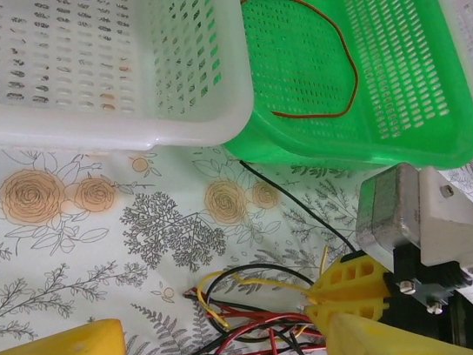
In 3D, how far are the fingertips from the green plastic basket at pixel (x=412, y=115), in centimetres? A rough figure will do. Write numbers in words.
Thirty-six centimetres.

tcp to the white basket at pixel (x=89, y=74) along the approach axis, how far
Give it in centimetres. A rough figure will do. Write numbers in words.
Twenty-two centimetres.

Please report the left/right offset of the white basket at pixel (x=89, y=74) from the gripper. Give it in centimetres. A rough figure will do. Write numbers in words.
Left eleven centimetres.

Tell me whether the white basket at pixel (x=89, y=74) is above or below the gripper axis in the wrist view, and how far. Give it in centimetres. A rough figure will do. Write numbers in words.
Up five centimetres.

